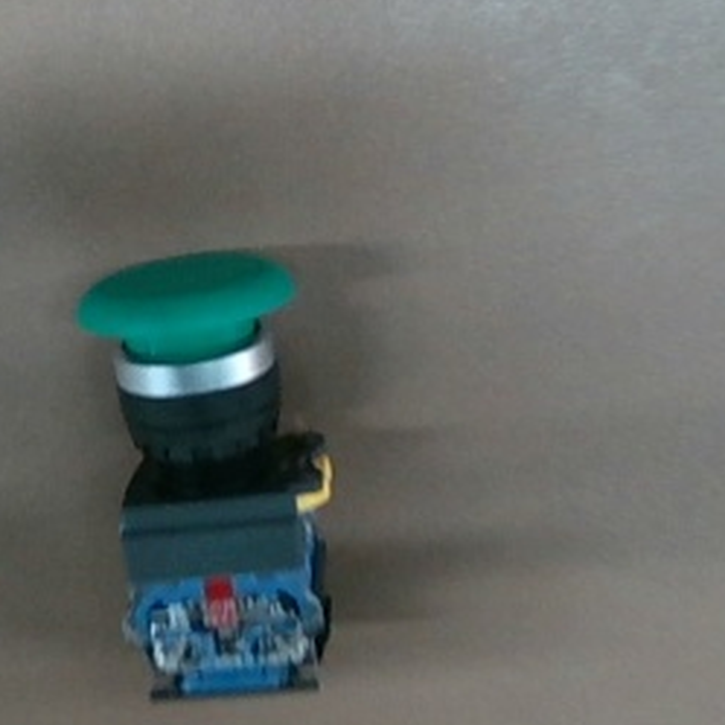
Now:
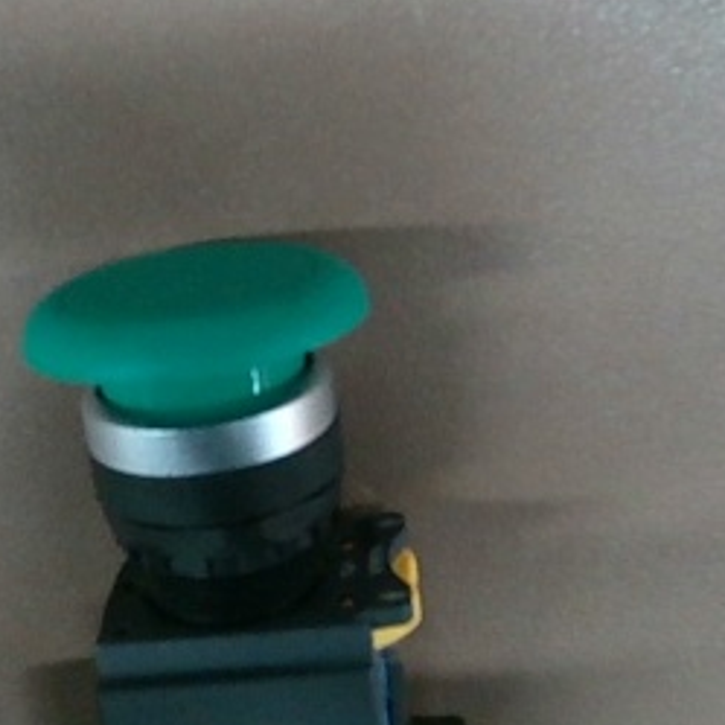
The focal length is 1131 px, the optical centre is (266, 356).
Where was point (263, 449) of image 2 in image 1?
[227, 379]
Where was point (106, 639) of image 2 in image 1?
[128, 505]
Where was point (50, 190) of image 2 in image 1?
[89, 217]
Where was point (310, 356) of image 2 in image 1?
[257, 322]
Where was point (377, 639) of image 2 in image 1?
[300, 502]
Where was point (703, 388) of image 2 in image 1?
[525, 350]
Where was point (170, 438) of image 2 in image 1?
[169, 371]
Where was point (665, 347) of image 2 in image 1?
[499, 322]
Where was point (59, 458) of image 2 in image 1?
[91, 401]
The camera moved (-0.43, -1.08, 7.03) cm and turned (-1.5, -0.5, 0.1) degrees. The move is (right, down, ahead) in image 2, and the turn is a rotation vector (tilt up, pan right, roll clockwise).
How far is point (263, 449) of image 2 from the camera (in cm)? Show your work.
Same point in image 1: (227, 379)
Lens distortion: small
Without the rotation = (227, 379) rotated by (1.5, 0.5, -0.1) degrees = (237, 349)
Shift in y = 349 - 449 = -100 px
Pixels from centre = 349 - 356 = -7 px
Depth = (focal length × move down - pixels from centre × move ahead) / shift = (1131 × (-1.08) - (-7) × 7.03) / (-100) = (-1221.48 - (-49.21)) / (-100) = -1172.27 / (-100) = 11.7 cm
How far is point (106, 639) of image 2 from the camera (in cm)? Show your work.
Same point in image 1: (128, 505)
Lens distortion: small
Without the rotation = (128, 505) rotated by (1.5, 0.5, -0.1) degrees = (139, 475)
Shift in y = 475 - 639 = -164 px
Pixels from centre = 475 - 356 = 119 px
Depth = (focal length × move down - pixels from centre × move ahead) / shift = (1131 × (-1.08) - 119 × 7.03) / (-164) = (-1221.48 - 836.57) / (-164) = -2058.05 / (-164) = 12.5 cm
